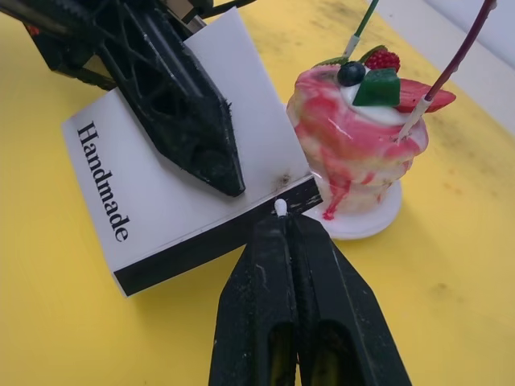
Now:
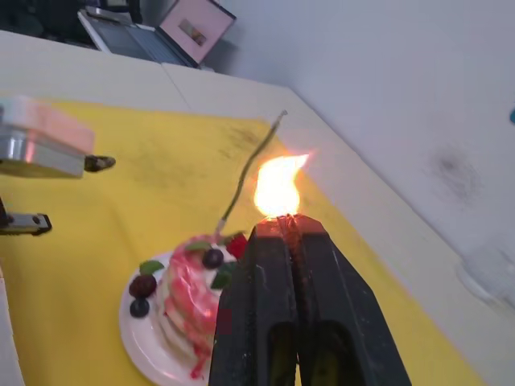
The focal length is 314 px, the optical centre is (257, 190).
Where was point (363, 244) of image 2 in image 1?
[486, 122]
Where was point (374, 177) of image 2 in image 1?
[490, 57]
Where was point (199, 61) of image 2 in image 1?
out of view
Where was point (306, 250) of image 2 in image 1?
on the gripper
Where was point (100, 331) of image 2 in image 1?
hidden
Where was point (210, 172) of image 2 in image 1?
[305, 40]
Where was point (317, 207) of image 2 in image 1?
[429, 81]
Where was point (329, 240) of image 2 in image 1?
on the gripper
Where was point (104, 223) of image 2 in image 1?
hidden
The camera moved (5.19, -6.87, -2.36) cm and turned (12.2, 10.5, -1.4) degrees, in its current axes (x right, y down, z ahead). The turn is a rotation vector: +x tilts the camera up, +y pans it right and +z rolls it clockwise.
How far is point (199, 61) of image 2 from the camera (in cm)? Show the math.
Same point in image 1: out of view, so can't triangulate
Depth ≈ 105.1 cm
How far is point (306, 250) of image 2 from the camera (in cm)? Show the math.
Same point in image 1: it moves with the camera, so can't triangulate
Depth ≈ 7.3 cm
